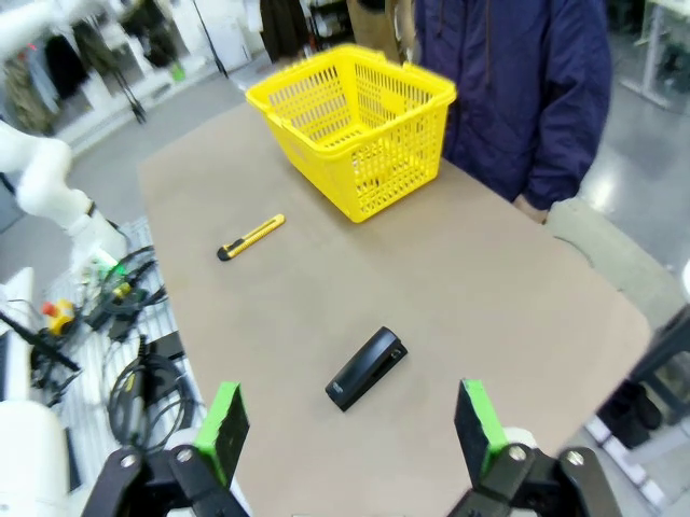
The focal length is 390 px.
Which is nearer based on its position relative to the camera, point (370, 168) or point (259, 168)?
point (370, 168)

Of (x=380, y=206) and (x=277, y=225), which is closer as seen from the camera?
(x=380, y=206)

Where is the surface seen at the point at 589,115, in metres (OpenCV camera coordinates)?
(0.453, -0.281, 0.589)

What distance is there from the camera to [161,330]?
0.822m

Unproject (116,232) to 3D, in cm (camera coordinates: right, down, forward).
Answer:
(-66.7, -10.1, 100.5)

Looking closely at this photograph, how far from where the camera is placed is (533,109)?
2.149 feet

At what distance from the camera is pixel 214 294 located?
25.94 inches

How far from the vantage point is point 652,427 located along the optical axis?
3.215 ft

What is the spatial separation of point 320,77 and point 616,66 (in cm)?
337.9

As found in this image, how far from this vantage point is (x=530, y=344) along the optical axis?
18.98 inches

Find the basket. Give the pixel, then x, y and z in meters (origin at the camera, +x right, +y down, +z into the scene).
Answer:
[356, 123], at (0.025, -0.332, 0.862)

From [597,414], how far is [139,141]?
3931 mm

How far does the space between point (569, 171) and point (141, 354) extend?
96.6 centimetres

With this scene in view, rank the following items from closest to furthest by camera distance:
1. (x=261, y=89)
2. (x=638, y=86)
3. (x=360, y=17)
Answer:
(x=261, y=89) → (x=360, y=17) → (x=638, y=86)

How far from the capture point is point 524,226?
1.977ft

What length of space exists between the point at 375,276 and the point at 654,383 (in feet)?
4.026

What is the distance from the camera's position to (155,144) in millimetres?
3058

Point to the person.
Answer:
[507, 87]

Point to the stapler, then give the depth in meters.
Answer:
(367, 369), 0.470 meters

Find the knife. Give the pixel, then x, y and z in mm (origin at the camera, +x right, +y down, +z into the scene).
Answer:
[250, 236], at (-177, -57, 713)

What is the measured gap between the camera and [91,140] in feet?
11.481
